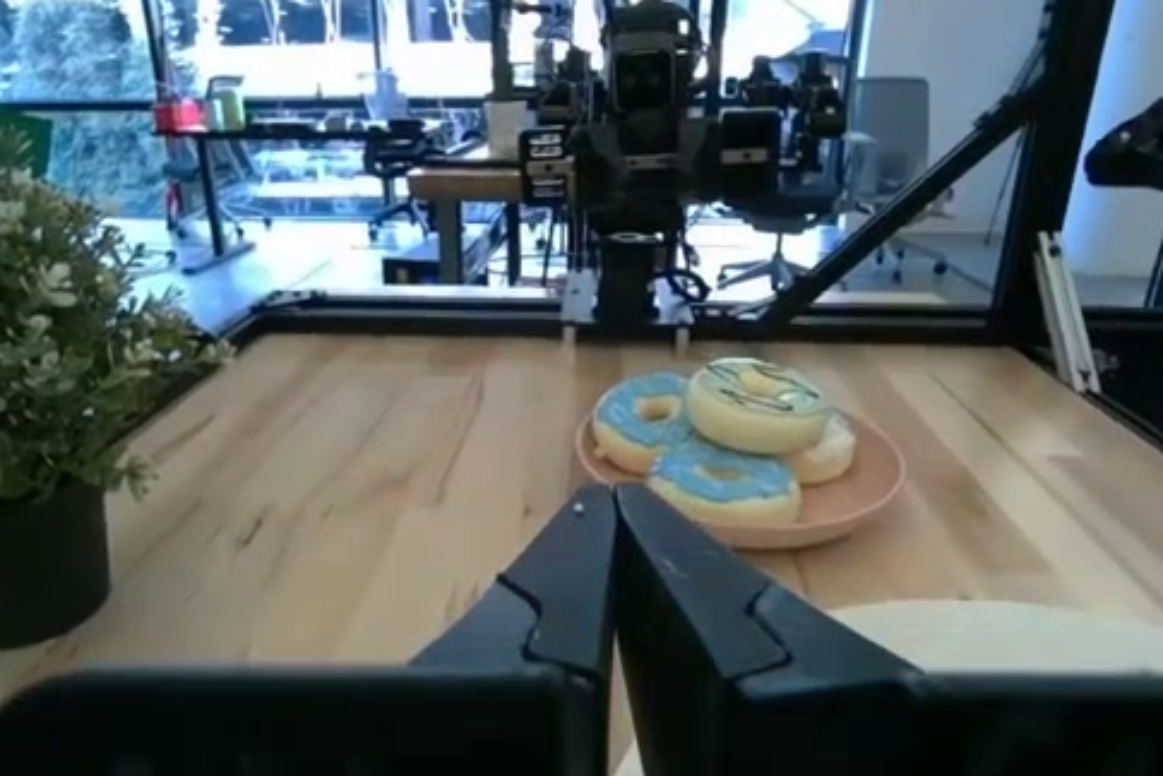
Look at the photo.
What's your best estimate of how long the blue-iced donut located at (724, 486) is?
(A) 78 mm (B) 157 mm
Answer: A
